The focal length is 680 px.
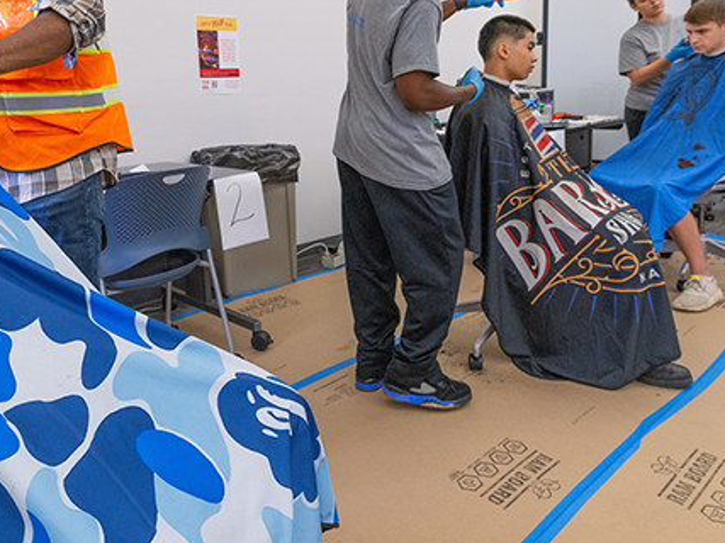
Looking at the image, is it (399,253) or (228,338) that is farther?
(228,338)

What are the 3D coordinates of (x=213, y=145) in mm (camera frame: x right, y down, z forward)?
(-736, -622, 3245)

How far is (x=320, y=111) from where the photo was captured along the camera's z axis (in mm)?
3782

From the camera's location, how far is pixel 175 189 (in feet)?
7.05

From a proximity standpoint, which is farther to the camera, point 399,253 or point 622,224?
point 622,224

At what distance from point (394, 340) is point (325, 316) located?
0.65m

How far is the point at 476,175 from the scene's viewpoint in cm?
225

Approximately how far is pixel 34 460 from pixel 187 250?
67.2 inches

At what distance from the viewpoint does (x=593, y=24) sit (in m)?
4.75

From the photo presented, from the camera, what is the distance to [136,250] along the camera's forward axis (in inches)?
83.1

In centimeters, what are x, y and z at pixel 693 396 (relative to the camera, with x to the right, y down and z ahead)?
(97, 37, 226)

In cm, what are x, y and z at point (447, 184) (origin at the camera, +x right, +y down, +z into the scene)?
(22, -24, 191)

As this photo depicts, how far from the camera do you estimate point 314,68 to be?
12.2 ft

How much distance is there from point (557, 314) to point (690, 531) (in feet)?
2.60

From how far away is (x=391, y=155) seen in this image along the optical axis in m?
1.84

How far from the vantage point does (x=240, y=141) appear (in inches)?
133

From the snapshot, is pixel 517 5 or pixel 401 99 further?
pixel 517 5

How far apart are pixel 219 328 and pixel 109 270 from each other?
2.78 feet

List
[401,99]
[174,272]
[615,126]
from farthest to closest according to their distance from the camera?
[615,126], [174,272], [401,99]

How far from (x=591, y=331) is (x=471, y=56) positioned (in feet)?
8.83

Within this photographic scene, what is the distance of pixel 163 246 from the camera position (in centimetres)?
217

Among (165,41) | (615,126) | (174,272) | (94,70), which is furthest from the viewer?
(615,126)

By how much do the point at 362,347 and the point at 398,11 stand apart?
3.35 feet
